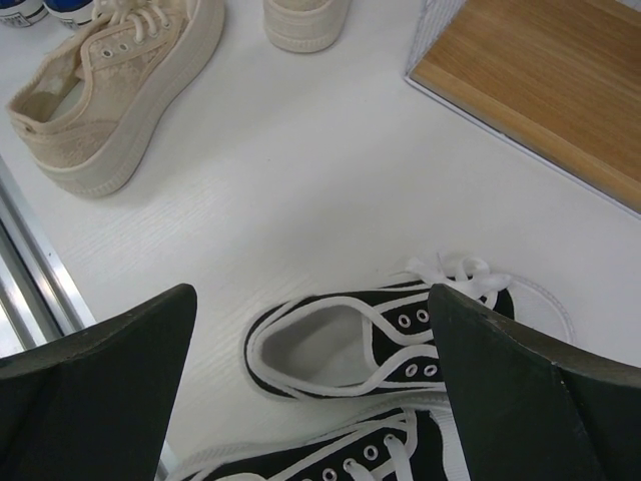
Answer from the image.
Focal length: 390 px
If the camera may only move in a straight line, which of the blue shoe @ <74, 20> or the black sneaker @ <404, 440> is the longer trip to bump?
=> the blue shoe
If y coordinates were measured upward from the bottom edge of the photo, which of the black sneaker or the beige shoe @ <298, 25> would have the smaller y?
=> the black sneaker
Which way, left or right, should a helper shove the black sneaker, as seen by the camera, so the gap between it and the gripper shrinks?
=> left
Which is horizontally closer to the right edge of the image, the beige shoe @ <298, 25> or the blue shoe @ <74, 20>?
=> the beige shoe
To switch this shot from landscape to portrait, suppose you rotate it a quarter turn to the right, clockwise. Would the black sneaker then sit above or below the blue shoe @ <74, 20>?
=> below
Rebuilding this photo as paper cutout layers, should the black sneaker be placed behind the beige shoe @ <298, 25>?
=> no
